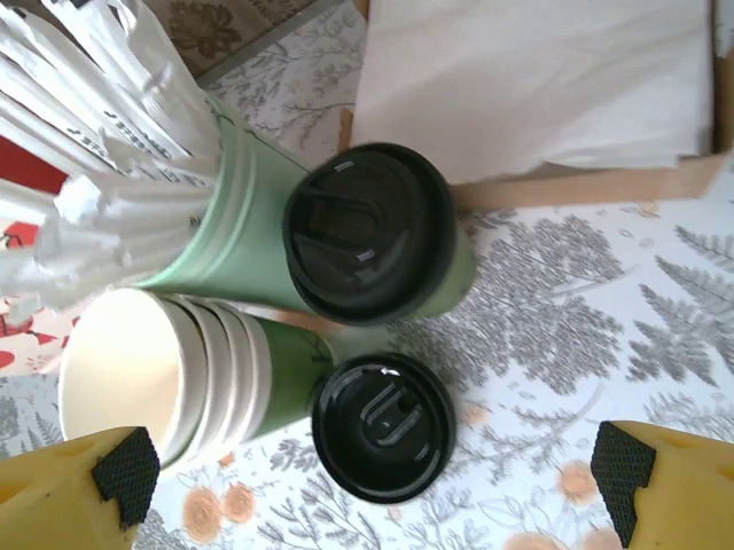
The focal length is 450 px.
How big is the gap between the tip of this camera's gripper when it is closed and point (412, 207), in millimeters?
117

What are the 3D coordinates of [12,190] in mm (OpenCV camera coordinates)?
(-160, -38, 198)

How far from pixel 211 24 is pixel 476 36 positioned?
0.284m

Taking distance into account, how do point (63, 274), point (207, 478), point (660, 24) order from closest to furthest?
point (63, 274) → point (660, 24) → point (207, 478)

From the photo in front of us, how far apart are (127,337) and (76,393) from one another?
0.123ft

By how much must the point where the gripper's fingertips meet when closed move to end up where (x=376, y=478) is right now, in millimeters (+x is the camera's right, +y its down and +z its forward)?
(3, 91, 184)

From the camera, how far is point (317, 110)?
1.246 feet

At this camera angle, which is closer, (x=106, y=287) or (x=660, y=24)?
(x=106, y=287)

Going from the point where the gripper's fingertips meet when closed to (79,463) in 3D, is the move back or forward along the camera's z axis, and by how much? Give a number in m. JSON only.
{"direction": "back", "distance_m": 0.020}

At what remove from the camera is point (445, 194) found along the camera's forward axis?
0.194 m

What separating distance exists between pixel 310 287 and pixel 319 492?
19.1 centimetres

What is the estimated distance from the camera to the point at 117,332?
0.735ft

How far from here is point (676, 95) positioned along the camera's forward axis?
21.6 centimetres

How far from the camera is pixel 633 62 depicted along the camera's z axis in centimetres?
23.1

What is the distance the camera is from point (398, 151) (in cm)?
20.6

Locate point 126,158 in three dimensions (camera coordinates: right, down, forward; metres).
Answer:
(-0.077, -0.037, 0.141)

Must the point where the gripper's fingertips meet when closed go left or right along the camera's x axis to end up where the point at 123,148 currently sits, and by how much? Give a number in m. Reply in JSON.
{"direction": "left", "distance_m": 0.079}

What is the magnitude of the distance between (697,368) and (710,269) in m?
0.054

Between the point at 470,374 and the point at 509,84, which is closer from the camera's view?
the point at 509,84

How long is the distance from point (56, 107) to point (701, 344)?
1.123 ft

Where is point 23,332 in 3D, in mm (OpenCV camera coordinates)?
(-265, 45, 338)

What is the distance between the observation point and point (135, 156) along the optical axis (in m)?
0.144

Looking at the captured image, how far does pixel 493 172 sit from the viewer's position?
0.256 metres

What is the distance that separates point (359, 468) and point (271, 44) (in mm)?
394

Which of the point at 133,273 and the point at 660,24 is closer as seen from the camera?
the point at 133,273

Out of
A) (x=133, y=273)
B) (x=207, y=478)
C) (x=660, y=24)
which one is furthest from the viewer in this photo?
(x=207, y=478)

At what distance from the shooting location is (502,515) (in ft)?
0.872
